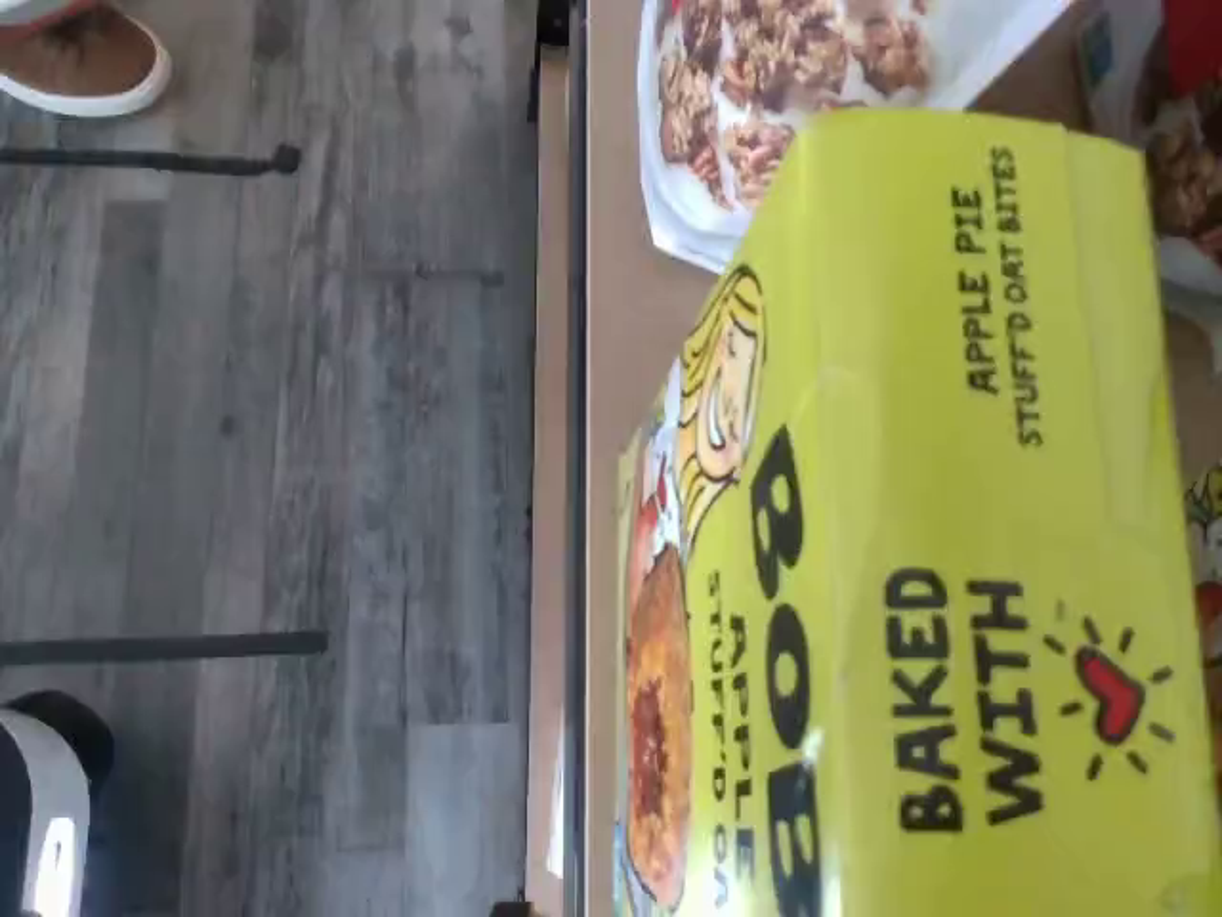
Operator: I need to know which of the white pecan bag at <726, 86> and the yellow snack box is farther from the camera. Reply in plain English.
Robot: the white pecan bag
